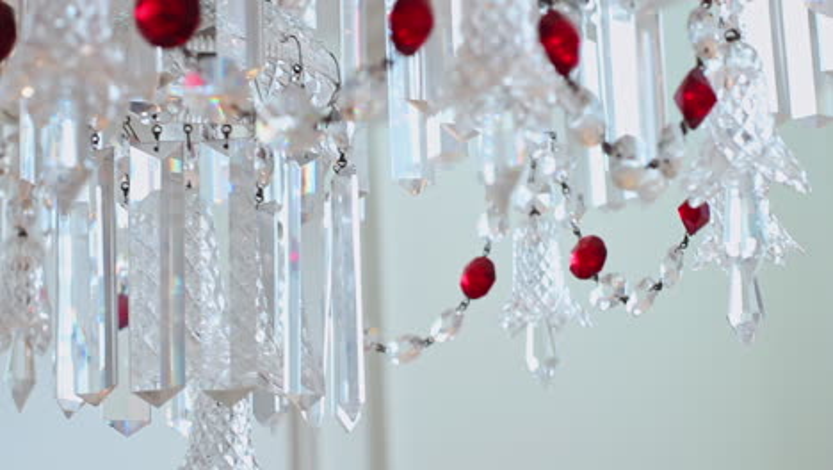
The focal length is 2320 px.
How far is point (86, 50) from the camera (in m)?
0.69
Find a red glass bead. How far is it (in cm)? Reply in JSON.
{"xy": [559, 41], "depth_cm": 72.4}
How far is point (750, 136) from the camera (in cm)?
82.8
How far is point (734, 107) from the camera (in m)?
0.83
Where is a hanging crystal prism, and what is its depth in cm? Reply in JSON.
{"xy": [346, 298], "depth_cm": 94.1}
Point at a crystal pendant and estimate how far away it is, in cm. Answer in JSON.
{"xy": [157, 271], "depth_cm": 98.5}
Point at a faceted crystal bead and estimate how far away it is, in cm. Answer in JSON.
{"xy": [541, 351], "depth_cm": 102.1}
